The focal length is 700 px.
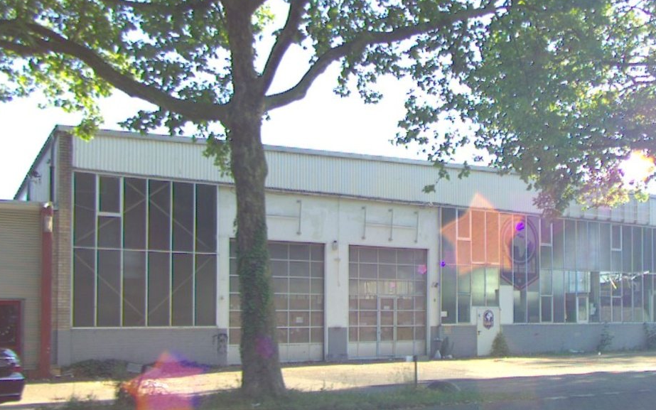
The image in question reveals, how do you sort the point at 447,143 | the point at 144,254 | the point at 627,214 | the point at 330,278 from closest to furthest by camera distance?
1. the point at 447,143
2. the point at 144,254
3. the point at 330,278
4. the point at 627,214

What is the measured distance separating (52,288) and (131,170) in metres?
4.56

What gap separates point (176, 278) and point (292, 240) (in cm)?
482

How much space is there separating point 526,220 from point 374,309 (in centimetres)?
926

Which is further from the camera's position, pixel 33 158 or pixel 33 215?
pixel 33 158

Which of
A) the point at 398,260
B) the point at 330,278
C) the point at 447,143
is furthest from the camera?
the point at 398,260

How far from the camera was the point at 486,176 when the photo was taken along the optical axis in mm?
31771

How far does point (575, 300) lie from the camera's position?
111 feet

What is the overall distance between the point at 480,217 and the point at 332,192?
7468mm

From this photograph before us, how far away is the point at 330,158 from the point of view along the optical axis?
28.0 meters

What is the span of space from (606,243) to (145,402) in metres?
30.5

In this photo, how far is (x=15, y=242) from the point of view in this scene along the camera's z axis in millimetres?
22250

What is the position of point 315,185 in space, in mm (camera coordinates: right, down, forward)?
(-438, -716, 27563)

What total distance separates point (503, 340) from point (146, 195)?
16.9m

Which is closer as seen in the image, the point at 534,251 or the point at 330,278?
the point at 330,278

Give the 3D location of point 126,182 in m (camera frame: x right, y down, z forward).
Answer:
(-6.79, -0.70, 24.31)

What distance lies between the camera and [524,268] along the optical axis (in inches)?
1275

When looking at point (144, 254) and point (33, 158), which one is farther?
point (33, 158)

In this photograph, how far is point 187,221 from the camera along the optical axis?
81.9 feet

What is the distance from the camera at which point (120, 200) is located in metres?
24.0

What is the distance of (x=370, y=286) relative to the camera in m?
28.7

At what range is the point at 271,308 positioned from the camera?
10.4 m

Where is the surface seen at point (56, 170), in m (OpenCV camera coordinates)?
(-8.64, -0.98, 23.05)
